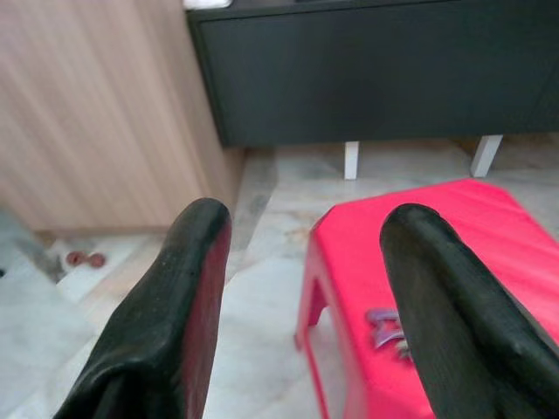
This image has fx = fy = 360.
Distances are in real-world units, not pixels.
Input: How far does pixel <411, 127> sit from pixel <135, 127>?
Output: 66.9 centimeters
Input: Pixel <306, 210> is how far from pixel <287, 93>?
Output: 36.8 centimeters
Input: Is pixel <426, 241> less than 10 centimeters out from the lens? True or false?
Output: true
Input: how far is it pixel <249, 196> to pixel <426, 241>
Output: 107.8 centimeters
